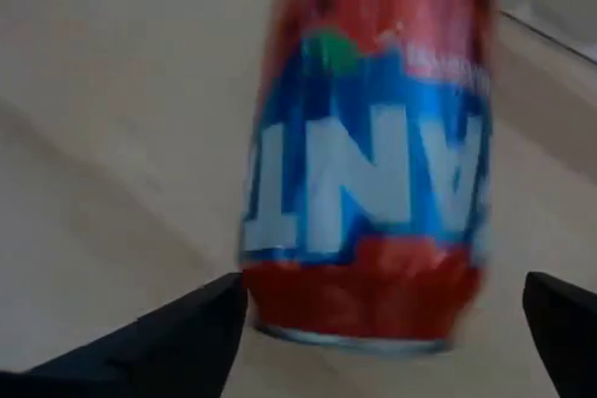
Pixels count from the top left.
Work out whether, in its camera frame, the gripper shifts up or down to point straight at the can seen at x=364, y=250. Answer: Up, toward the can seen at x=364, y=250.
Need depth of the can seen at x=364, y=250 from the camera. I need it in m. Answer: Close to 0.078 m.
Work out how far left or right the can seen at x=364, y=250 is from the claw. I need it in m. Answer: Approximately 0.006 m left.
